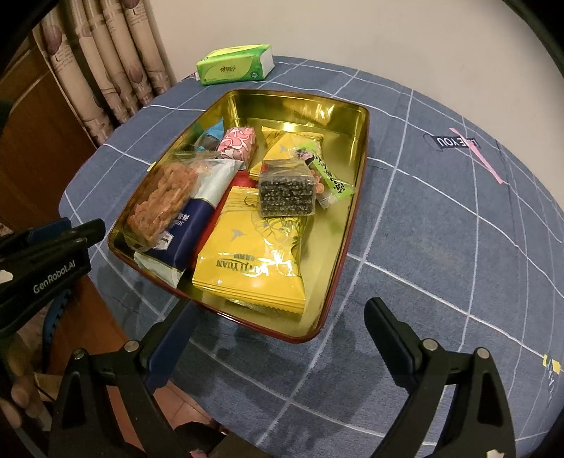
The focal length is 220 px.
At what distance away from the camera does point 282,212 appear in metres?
0.147

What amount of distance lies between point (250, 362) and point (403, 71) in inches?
21.73

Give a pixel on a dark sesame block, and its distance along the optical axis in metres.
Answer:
(287, 192), 0.138 metres

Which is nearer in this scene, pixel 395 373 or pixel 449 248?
pixel 395 373

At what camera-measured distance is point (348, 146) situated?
234mm

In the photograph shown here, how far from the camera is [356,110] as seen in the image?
203 mm

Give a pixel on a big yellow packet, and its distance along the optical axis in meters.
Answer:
[252, 254], 0.136 meters

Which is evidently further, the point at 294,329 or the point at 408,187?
the point at 408,187

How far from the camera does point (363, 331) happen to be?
148mm

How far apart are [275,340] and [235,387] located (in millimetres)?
49

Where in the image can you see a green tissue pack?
[234,65]

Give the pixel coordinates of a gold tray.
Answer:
(356, 148)

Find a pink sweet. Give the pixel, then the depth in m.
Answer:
[238, 143], 0.210 m

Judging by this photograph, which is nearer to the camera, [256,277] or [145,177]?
[256,277]

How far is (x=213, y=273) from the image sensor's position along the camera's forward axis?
13.3 cm

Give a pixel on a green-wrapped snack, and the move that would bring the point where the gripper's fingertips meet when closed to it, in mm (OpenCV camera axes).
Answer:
(330, 176), offset (39, -88, 42)

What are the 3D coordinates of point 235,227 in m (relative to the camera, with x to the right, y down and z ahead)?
(-0.031, -0.008, 0.147)

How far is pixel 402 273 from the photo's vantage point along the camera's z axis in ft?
0.544

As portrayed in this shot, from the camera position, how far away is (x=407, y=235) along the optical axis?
0.593 feet

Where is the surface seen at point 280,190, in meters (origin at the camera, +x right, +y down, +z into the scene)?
(-0.001, -0.031, 0.137)

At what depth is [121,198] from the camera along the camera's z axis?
0.225 metres

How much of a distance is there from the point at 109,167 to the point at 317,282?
0.361 m

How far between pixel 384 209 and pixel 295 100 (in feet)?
0.531
